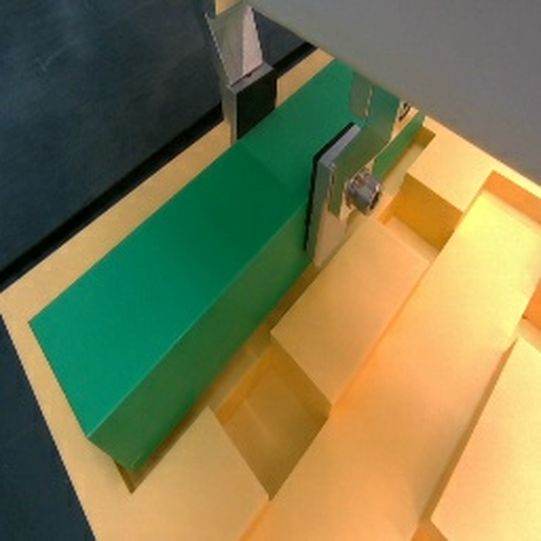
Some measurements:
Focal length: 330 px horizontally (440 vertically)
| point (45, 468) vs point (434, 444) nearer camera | point (434, 444) |
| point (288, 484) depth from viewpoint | 119mm |
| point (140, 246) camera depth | 108mm |
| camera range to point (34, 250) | 226mm |
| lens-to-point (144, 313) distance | 98mm |
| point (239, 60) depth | 125mm |
